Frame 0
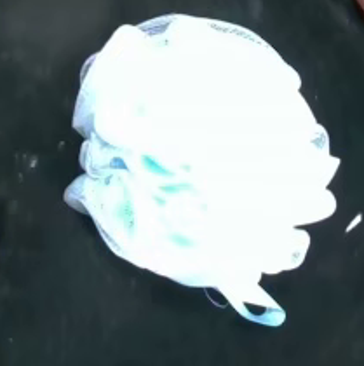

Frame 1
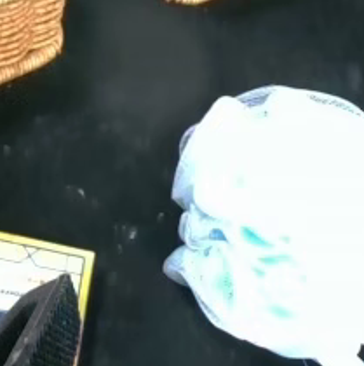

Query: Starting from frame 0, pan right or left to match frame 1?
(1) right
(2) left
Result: 2
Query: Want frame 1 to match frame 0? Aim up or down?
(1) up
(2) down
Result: 2
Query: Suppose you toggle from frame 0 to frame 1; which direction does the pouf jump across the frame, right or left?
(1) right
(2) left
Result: 1
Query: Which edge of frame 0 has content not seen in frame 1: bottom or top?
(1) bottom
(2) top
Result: 1
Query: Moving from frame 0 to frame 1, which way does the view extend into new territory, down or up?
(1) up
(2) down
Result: 1
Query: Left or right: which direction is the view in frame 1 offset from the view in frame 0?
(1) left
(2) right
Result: 1
